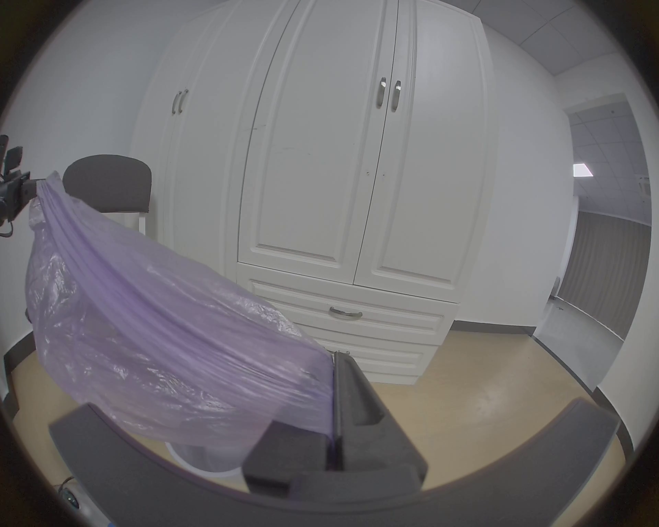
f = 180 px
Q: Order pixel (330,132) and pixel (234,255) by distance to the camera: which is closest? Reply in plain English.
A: Should be pixel (330,132).
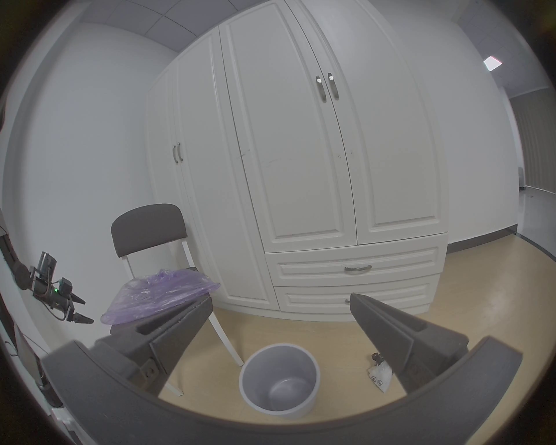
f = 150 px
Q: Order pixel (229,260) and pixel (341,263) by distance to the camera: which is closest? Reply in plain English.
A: Should be pixel (341,263).
